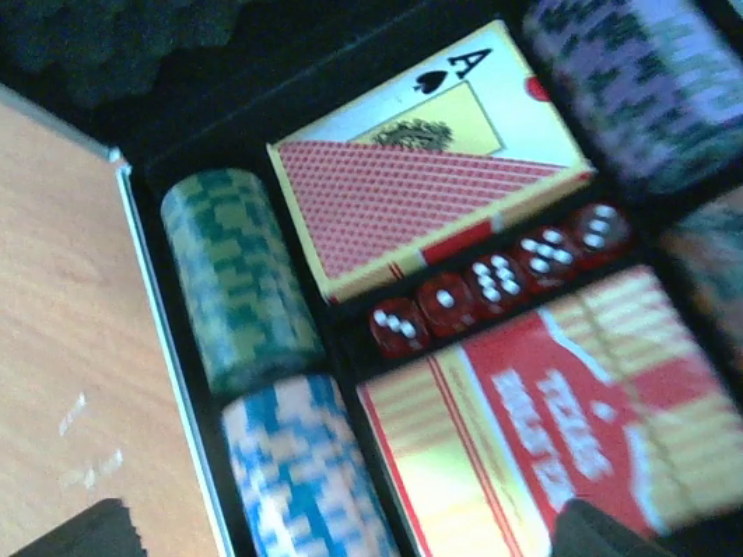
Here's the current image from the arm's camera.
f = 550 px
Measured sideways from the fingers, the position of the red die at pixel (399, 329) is 1.7 cm right.
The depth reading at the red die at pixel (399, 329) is 17.6 cm.
